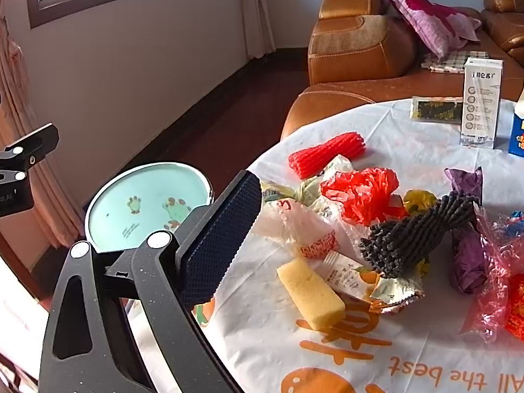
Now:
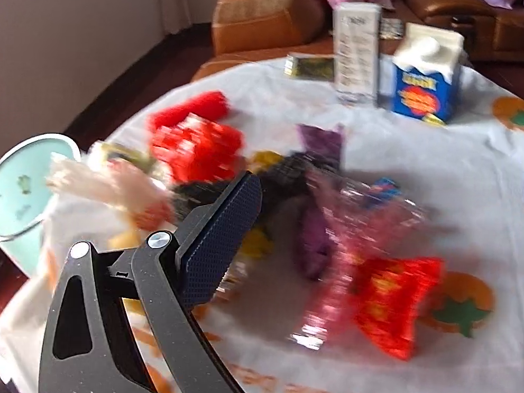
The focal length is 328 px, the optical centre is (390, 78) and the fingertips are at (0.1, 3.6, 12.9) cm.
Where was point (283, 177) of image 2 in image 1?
[450, 214]
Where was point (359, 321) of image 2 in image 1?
[508, 320]
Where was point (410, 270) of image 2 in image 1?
out of view
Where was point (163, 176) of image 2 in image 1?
[325, 211]
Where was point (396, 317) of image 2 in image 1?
out of view
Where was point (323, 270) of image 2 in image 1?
[481, 283]
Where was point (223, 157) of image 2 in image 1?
[387, 197]
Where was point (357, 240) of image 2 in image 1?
[508, 259]
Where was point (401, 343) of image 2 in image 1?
out of view
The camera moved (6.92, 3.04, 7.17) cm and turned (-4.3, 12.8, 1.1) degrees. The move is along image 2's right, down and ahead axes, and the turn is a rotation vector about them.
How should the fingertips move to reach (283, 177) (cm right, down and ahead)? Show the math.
In image 1: (450, 214)
Lens distortion: too large to triangulate
Estimated depth ≈ 22.1 cm
Right of the camera ≈ -7.7 cm
Down from the camera ≈ 7.2 cm
Offset = (right, down, depth) - fingertips = (-7.7, 7.2, 22.1) - (0.1, 3.6, 12.9) = (-7.8, 3.6, 9.2) cm
If I closed now, would that point be between the fingertips? no
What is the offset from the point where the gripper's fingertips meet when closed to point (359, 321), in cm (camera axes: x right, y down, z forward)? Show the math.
In image 1: (508, 320)
Lens distortion: too large to triangulate
Estimated depth ≈ 15.6 cm
Right of the camera ≈ -1.8 cm
Down from the camera ≈ 14.6 cm
Offset = (right, down, depth) - fingertips = (-1.8, 14.6, 15.6) - (0.1, 3.6, 12.9) = (-1.9, 11.0, 2.7) cm
If I closed now, would that point be between the fingertips? no
